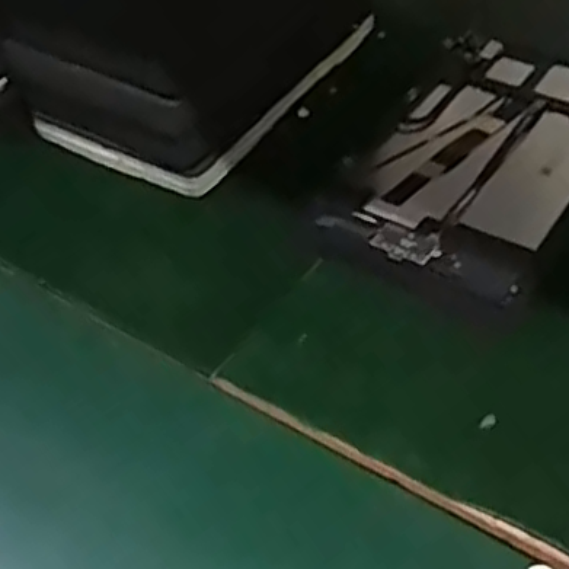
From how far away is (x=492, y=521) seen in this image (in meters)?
0.433

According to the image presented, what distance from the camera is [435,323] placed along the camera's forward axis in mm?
513

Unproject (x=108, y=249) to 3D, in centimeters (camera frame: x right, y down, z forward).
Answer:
(-11.9, -2.3, 60.9)

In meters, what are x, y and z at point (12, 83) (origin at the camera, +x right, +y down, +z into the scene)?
(-0.194, -0.143, 0.657)

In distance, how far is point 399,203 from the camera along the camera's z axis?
0.569 metres

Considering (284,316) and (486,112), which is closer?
(284,316)

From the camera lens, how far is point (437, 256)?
0.528 metres

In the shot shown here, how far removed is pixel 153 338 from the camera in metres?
0.541

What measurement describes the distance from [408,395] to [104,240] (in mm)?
245

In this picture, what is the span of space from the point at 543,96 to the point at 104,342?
348 millimetres

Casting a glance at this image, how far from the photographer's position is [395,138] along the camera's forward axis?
2.025 feet

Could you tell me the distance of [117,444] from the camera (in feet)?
2.068

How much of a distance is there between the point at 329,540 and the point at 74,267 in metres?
0.260

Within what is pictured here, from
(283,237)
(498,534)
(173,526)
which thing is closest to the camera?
(498,534)

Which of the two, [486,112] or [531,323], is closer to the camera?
[531,323]

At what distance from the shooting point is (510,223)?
0.542m

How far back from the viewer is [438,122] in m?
0.623

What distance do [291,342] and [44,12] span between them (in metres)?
0.296

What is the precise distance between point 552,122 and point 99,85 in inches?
12.17

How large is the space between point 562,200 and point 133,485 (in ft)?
1.164

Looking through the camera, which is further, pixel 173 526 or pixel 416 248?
pixel 173 526

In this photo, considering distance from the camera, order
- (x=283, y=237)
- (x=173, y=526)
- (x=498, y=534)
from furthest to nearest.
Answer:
(x=173, y=526) > (x=283, y=237) > (x=498, y=534)

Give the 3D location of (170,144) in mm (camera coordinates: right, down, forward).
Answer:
(-76, -93, 609)
